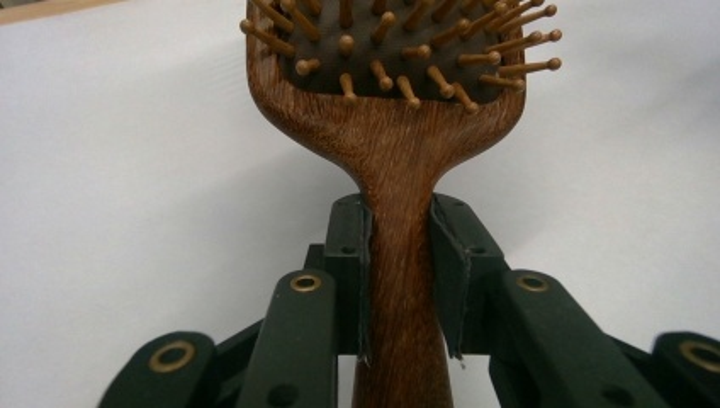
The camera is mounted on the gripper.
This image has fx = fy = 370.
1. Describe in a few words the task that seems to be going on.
Gripping a hairbrush
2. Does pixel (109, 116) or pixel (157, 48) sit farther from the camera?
pixel (157, 48)
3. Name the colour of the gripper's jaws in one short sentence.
The gripper's jaws are black.
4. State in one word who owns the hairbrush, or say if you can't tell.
Unknown
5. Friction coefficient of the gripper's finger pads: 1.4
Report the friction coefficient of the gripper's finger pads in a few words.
The coefficient is 1.4
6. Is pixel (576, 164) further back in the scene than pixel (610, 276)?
yes
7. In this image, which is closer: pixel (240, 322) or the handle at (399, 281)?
the handle at (399, 281)
